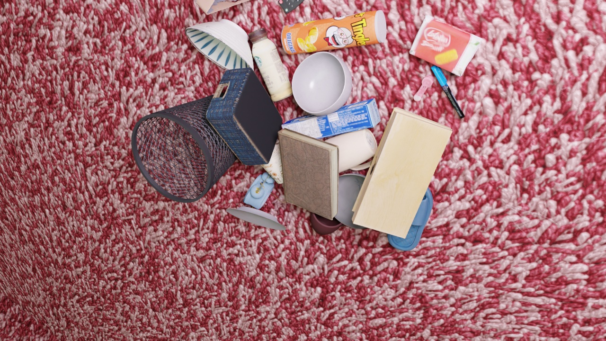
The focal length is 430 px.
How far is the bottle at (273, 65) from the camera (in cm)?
99.7
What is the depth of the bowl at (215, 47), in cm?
99.2
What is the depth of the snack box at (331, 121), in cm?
99.8
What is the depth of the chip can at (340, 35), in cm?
89.9
